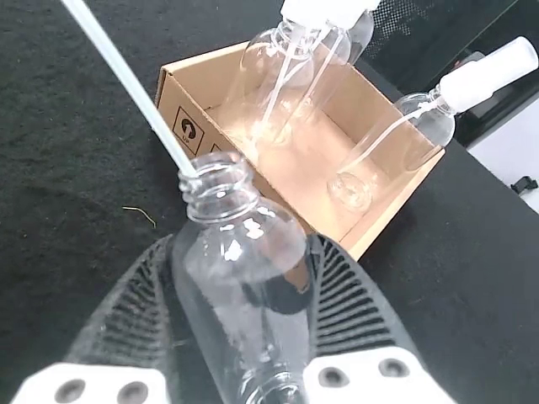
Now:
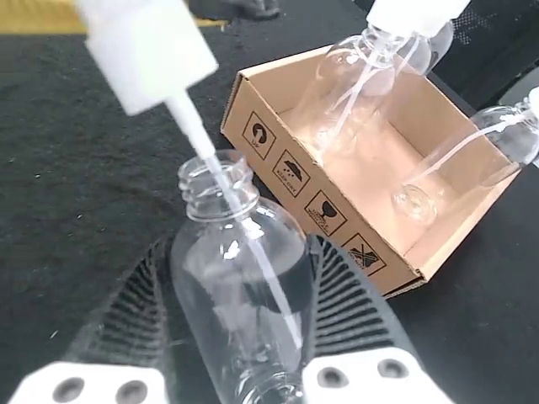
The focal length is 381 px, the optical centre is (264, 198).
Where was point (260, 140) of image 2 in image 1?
[190, 136]
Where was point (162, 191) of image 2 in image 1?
[89, 192]
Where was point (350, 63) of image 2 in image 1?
[270, 56]
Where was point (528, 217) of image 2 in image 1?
[458, 197]
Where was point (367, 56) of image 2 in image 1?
[285, 49]
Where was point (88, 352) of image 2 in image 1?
on the gripper
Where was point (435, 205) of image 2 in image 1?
[370, 191]
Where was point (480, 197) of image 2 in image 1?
[405, 180]
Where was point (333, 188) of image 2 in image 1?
[262, 180]
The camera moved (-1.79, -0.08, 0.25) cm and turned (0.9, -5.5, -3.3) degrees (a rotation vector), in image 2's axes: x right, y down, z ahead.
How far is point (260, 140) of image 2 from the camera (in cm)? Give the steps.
Match in image 1: (190, 136)
Lens distortion: small
Without the rotation = (190, 136) rotated by (-0.9, 5.5, 3.3) degrees = (231, 140)
Disparity in x = 231 − 260 = -29 px
Pixels from centre = 231 − 264 = -33 px
Depth = (focal length × move right − pixels from centre × move ahead) / disparity = (381 × (-1.79) − (-33) × 0.25) / (-29) = (-681.99 − (-8.25)) / (-29) = -673.74 / (-29) = 23.2 cm
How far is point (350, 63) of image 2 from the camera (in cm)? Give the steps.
Match in image 1: (270, 56)
Lens distortion: small
Without the rotation = (270, 56) rotated by (-0.9, 5.5, 3.3) degrees = (315, 63)
Disparity in x = 315 − 350 = -35 px
Pixels from centre = 315 − 264 = 51 px
Depth = (focal length × move right − pixels from centre × move ahead) / disparity = (381 × (-1.79) − 51 × 0.25) / (-35) = (-681.99 − 12.75) / (-35) = -694.74 / (-35) = 19.8 cm
